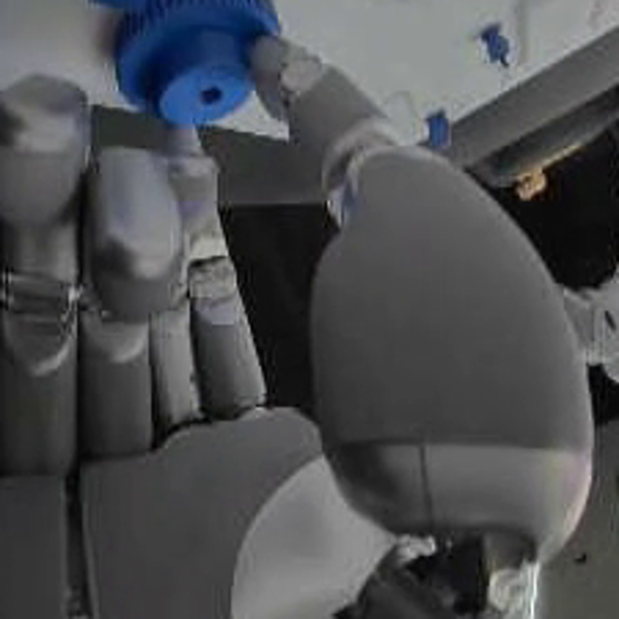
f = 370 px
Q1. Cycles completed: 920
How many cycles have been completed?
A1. 920 cycles

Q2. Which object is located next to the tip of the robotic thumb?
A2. A blue, ridged round part

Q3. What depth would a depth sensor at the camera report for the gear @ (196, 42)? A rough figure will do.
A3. approx. 4 in

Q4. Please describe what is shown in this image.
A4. A grey robotic hand with jointed fingers reaches towards a blue, gear-like part at a white surface, with smaller blue pieces visible nearby.

